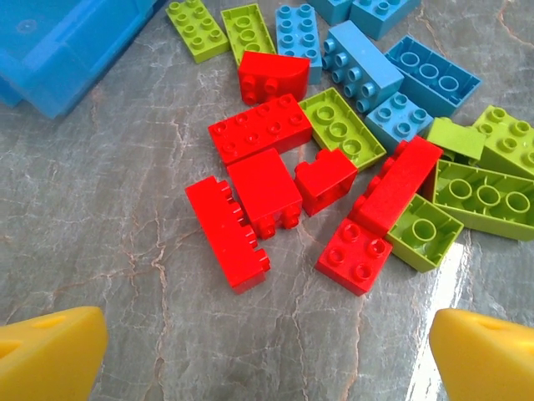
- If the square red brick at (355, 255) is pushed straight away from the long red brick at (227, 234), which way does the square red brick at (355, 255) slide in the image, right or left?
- right
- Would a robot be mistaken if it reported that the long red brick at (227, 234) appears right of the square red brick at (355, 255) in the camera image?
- yes
